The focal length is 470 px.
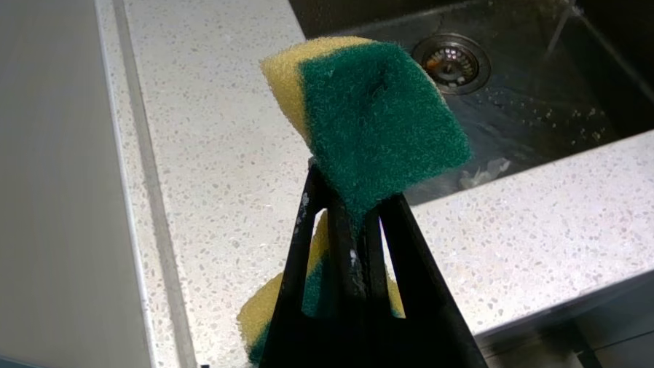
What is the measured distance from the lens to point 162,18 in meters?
0.455

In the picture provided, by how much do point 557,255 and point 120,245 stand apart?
0.300 meters

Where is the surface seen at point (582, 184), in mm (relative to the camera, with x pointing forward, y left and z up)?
(384, -202, 0)

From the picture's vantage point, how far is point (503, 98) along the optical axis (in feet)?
2.308

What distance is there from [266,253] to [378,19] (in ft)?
1.650

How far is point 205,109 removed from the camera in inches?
16.15

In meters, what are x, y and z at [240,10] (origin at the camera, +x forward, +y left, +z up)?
(0.467, 0.086, 0.171)

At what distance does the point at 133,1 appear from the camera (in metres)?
0.462

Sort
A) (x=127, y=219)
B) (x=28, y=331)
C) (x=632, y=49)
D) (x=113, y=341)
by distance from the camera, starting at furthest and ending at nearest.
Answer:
(x=632, y=49)
(x=127, y=219)
(x=113, y=341)
(x=28, y=331)

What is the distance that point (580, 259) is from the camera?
1.142 ft

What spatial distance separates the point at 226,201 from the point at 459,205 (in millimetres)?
183

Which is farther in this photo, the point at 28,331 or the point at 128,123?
the point at 128,123

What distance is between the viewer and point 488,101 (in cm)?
69.8

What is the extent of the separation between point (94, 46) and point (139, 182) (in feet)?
0.369

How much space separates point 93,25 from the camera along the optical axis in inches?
14.51

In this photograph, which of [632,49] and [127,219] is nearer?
[127,219]

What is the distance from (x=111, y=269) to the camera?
247 millimetres

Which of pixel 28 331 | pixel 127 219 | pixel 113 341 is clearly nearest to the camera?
pixel 28 331

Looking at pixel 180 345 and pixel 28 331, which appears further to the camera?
pixel 180 345

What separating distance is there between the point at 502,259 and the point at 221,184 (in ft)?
0.725

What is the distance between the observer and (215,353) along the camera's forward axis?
1.031 ft

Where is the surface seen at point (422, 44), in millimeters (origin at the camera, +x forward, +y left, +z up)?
(742, -145, 215)

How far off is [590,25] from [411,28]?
268 millimetres
